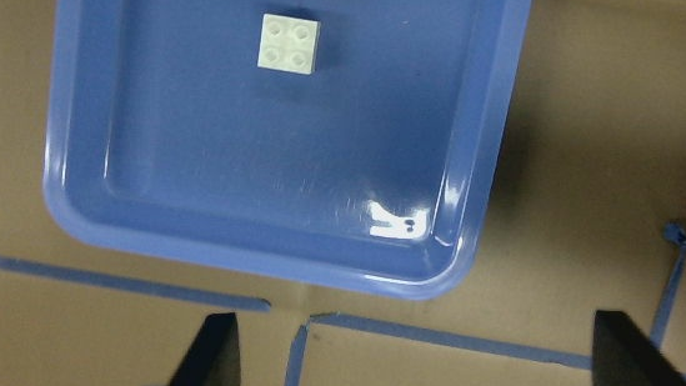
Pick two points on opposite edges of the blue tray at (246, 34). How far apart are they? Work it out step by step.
Real size ≈ 27.4 cm
Endpoints: (57, 19), (517, 56)
Size in pixels = √((517 - 57)² + (56 - 19)²) = 461 px
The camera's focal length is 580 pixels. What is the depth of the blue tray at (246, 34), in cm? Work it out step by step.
Depth = focal length × real size / size in pixels = 580 × 27.4 / 461 = 34.5 cm
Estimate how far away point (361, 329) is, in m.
0.416
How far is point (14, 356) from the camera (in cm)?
42.5
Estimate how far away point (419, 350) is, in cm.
41.9
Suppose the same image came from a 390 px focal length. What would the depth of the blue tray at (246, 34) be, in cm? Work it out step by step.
Depth = focal length × real size / size in pixels = 390 × 27.4 / 461 = 23.2 cm
